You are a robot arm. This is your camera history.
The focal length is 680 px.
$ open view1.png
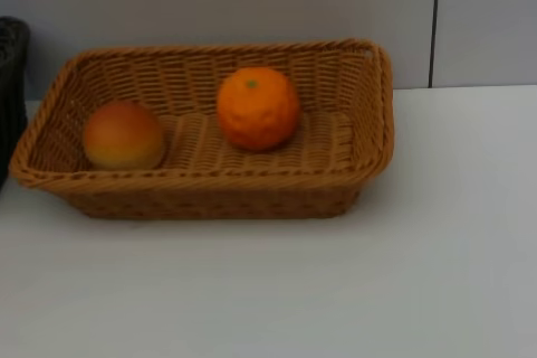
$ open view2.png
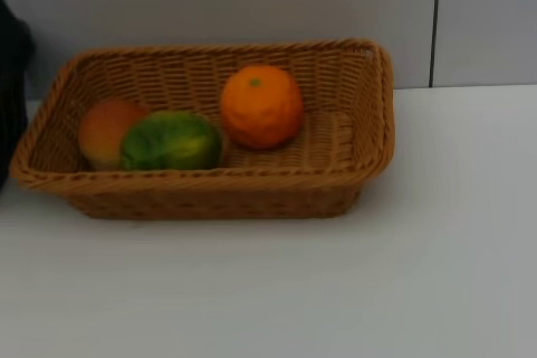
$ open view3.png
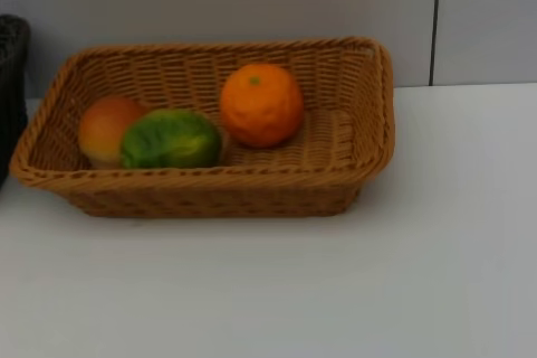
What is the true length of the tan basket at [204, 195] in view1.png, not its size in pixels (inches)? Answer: 11.3
